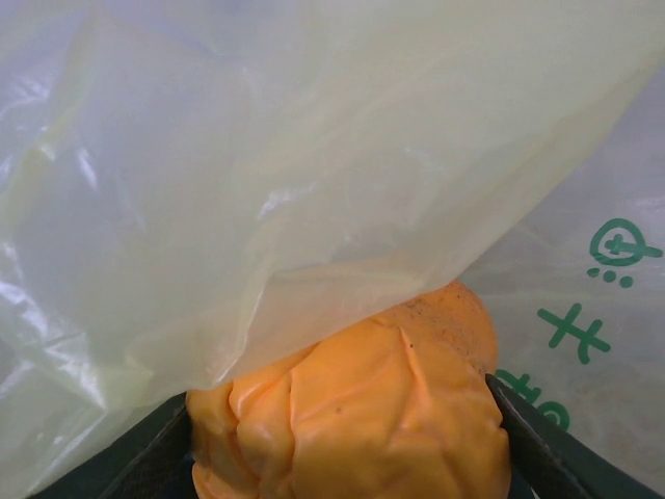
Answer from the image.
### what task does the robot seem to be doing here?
It seems to be putting something into a plastic bag or taking something out of one.

### how far between the spot at pixel (504, 462) and the spot seen at (353, 415)
33 millimetres

### I'd like the distance from the camera to the spot at pixel (542, 418).
71 millimetres

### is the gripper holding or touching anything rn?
Yes, it seems to be holding a wrinkled orange object between its dark fingers.

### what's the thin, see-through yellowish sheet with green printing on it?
It looks like a plastic bag.

### What's the camera depth reading for the spot at pixel (504, 462)?
72 millimetres

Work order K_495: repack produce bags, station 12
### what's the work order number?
The work order number is K_495.

### What's the camera's distance to the spot seen at (353, 415)?
60 millimetres

